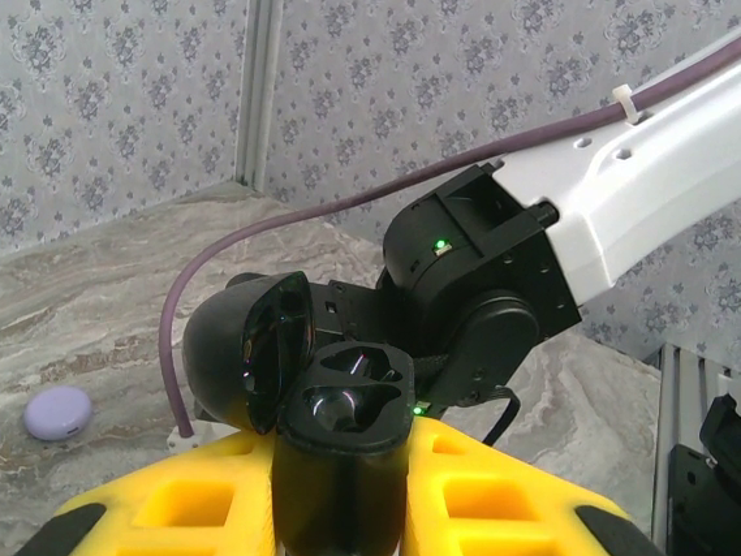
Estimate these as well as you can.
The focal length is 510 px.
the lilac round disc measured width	5.0 cm
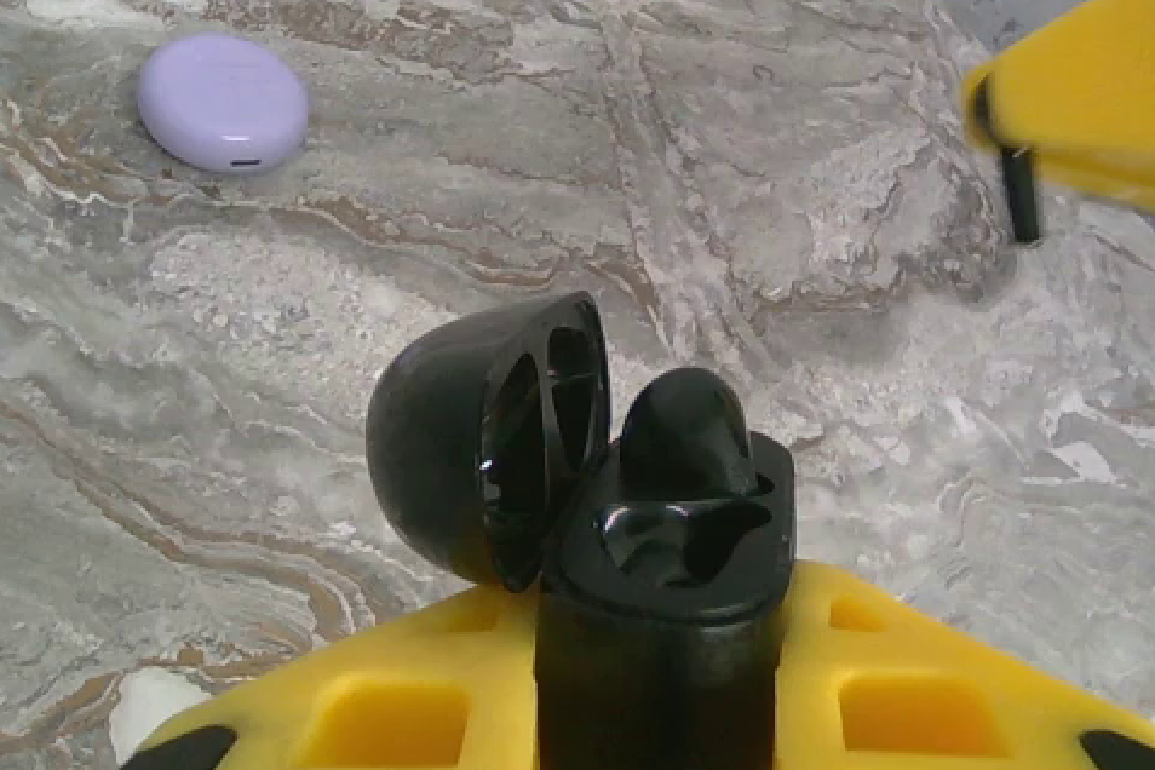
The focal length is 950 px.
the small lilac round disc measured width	4.8 cm
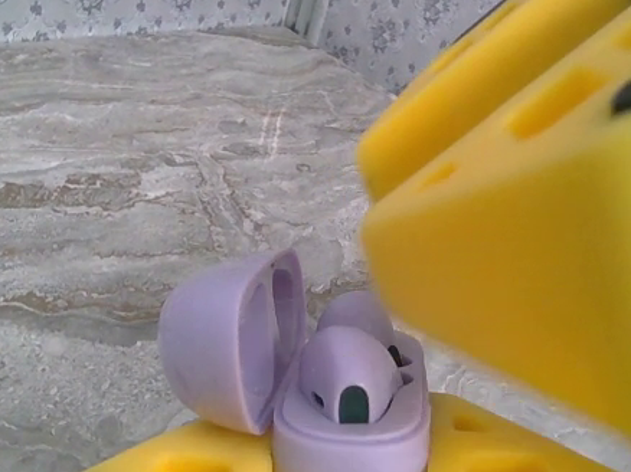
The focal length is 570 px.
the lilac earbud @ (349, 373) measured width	1.3 cm
